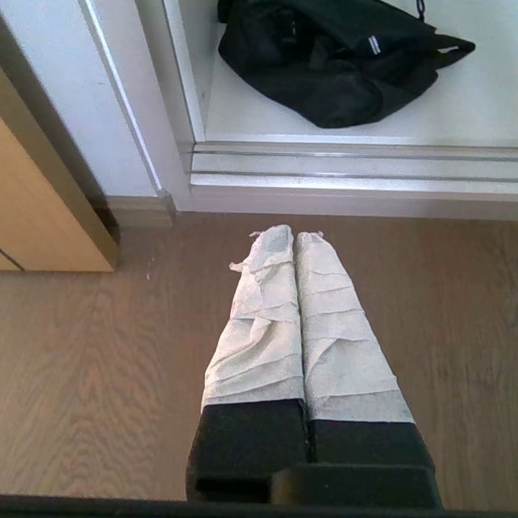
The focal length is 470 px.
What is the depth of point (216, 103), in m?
0.841
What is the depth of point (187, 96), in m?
0.725
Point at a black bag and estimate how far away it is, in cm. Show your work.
Pixel: (340, 58)
Endpoints: (228, 64), (451, 64)
Size in pixels = 451 − 228 = 223 px
True size ≈ 39.3 cm
Depth = focal length × true size ÷ size in pixels = 470 × 39.3 ÷ 223 = 82.8 cm
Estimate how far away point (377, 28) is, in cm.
78.0
